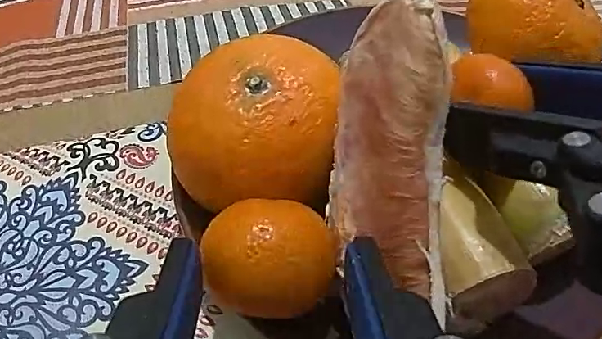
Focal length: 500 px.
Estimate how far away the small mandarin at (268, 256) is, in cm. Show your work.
Actual size ~ 3.2 cm
Endpoints: (266, 319), (270, 199)
Size in pixels = sqrt((270 - 266)**2 + (319 - 199)**2) = 120 px
Distance = focal length * actual size / size in pixels = 500 * 3.2 / 120 = 13.3 cm
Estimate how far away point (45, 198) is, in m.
0.199
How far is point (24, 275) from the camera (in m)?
0.172
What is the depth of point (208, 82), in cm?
15.4
